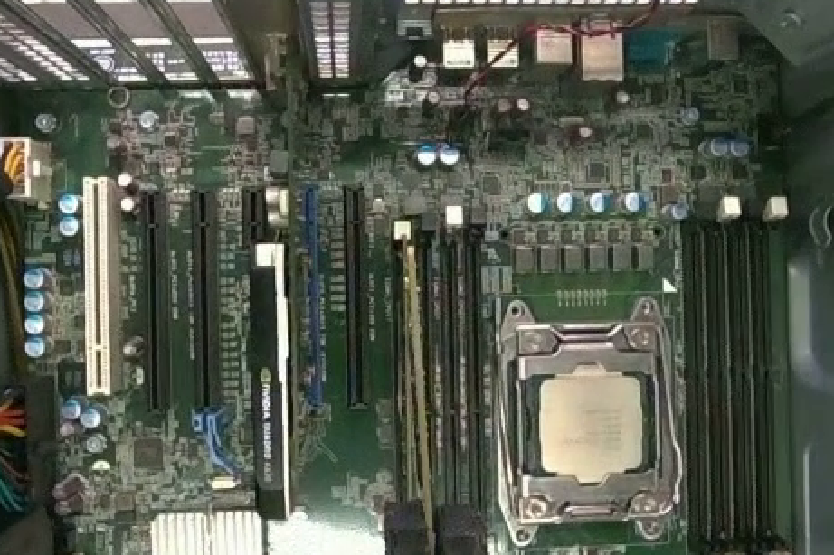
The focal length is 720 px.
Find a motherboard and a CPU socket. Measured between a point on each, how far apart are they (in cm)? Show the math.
Motherboard: at (322, 310), depth: about 29.8 cm
CPU socket: at (583, 413), depth: about 29.6 cm
Offset in the image plane: about 11.6 cm
Depth offset = 29.8 - 29.6 = 0.2 cm
Total distance = sqrt(offset in the image plane^2 + depth offset^2) = sqrt(11.6^2 + 0.2^2) = 11.6 cm
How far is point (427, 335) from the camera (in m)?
0.297
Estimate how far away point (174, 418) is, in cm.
29.5
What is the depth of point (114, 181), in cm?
28.8
